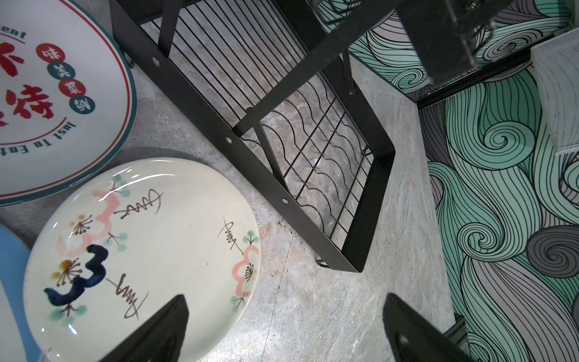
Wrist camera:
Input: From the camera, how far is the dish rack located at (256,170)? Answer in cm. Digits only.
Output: 23.9
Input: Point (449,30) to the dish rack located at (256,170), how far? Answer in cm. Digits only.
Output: 18.9
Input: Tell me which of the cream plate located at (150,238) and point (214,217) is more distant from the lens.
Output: point (214,217)
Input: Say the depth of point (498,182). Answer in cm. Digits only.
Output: 63.4
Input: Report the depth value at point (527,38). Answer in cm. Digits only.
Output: 57.5
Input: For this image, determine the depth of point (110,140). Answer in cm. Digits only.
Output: 19.5
